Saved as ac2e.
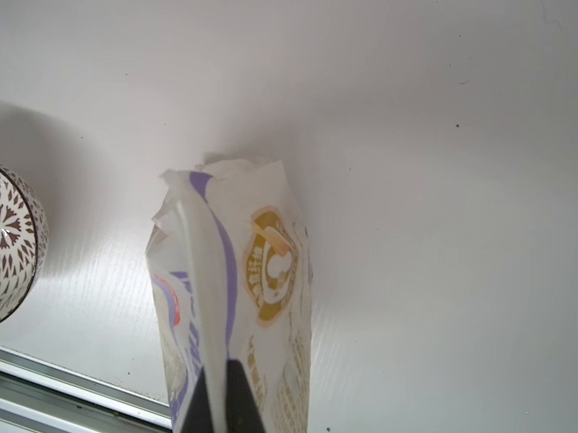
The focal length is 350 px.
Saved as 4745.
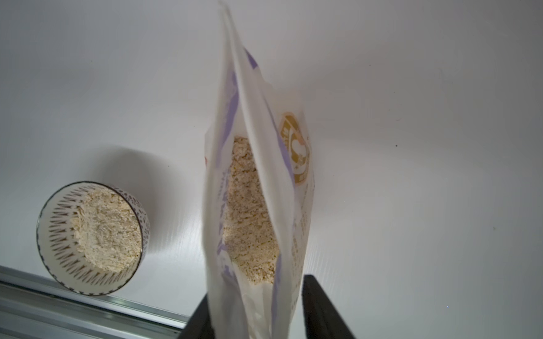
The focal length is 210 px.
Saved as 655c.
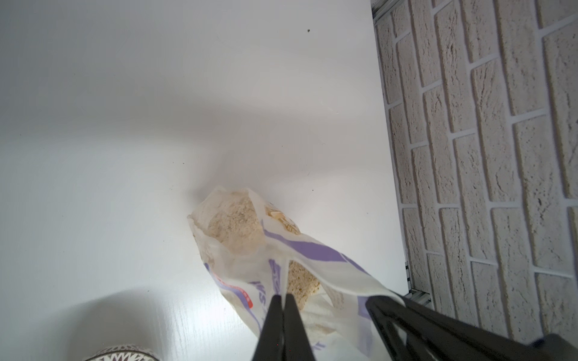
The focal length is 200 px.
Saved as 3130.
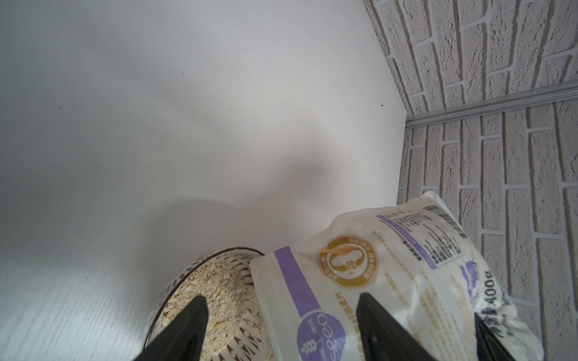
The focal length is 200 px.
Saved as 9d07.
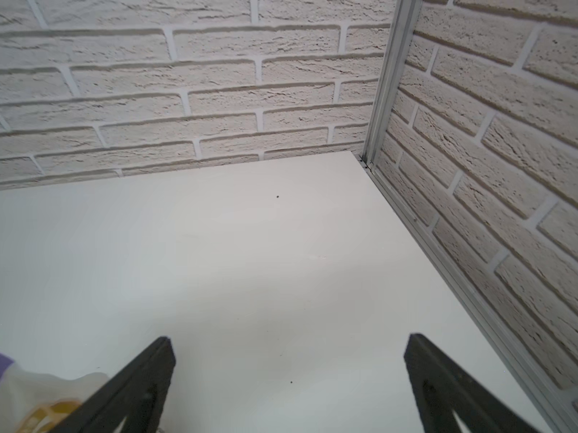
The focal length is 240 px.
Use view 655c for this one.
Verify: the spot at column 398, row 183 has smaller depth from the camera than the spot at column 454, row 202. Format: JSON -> {"result": false}
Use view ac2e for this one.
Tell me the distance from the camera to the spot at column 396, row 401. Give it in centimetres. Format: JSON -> {"result_cm": 30.9}
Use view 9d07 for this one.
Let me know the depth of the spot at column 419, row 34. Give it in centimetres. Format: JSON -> {"result_cm": 42.5}
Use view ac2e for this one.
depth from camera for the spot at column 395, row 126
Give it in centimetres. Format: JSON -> {"result_cm": 27.8}
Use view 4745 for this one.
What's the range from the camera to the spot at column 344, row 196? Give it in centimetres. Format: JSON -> {"result_cm": 26.6}
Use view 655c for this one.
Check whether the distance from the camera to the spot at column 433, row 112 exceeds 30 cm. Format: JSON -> {"result": true}
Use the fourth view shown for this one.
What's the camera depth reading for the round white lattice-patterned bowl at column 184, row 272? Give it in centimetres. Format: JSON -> {"result_cm": 13.3}
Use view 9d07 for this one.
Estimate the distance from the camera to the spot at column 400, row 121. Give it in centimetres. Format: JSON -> {"result_cm": 50.8}
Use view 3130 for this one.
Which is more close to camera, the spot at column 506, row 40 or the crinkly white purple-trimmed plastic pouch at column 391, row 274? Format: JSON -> {"result": "crinkly white purple-trimmed plastic pouch at column 391, row 274"}
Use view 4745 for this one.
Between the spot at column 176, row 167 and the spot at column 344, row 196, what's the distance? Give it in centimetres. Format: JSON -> {"result_cm": 21.8}
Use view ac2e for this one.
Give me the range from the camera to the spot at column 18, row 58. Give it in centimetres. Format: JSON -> {"result_cm": 22.9}
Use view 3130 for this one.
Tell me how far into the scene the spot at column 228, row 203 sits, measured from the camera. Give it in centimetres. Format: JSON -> {"result_cm": 21.1}
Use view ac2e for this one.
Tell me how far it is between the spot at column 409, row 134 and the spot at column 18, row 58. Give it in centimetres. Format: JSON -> {"result_cm": 30.8}
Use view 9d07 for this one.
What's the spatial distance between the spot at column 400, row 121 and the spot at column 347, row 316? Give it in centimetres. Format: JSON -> {"result_cm": 39.3}
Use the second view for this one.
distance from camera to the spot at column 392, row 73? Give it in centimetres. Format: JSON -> {"result_cm": 26.1}
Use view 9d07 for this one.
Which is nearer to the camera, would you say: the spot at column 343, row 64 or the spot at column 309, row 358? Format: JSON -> {"result": "spot at column 309, row 358"}
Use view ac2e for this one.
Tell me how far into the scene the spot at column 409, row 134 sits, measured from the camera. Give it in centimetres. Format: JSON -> {"result_cm": 28.0}
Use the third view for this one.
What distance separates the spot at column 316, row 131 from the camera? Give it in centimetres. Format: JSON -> {"result_cm": 40.0}
